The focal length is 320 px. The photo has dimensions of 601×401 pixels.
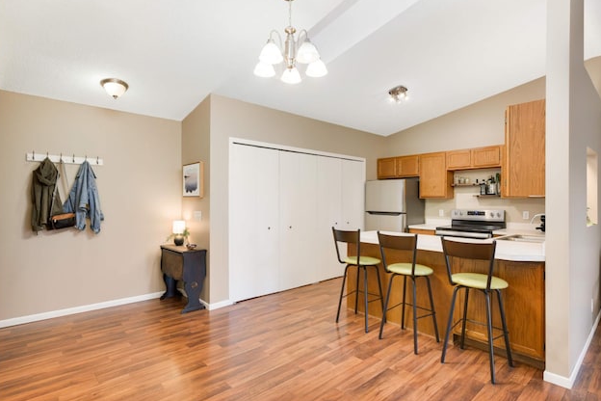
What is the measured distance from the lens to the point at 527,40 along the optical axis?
3.36 meters

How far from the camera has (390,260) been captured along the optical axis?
3362 millimetres

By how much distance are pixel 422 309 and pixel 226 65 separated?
3.12m

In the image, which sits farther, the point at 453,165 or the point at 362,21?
the point at 453,165

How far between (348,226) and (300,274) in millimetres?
1239

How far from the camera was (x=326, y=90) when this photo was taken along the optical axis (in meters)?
4.09

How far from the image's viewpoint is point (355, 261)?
3.27m

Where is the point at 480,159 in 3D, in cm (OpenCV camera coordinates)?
(264, -60, 477)

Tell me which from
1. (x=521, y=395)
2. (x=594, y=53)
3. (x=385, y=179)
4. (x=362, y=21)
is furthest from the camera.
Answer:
(x=385, y=179)

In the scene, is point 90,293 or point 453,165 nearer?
point 90,293

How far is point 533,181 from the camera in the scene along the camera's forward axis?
11.7ft

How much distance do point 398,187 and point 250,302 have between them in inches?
115

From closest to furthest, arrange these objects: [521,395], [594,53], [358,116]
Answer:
[521,395], [594,53], [358,116]

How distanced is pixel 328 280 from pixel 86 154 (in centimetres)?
371

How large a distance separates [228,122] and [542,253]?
3337mm

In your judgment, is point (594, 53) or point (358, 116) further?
point (358, 116)

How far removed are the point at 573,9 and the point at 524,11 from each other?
0.79 meters

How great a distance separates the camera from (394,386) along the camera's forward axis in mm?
2227

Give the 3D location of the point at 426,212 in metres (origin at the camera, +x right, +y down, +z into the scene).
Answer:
(2.18, 0.21, 5.63)

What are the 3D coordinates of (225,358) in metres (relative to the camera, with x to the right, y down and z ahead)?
(-0.61, 1.28, 2.63)

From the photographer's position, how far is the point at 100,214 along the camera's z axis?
3.73 metres

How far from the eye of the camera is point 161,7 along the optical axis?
8.34 ft

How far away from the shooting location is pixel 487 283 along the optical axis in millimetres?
2300
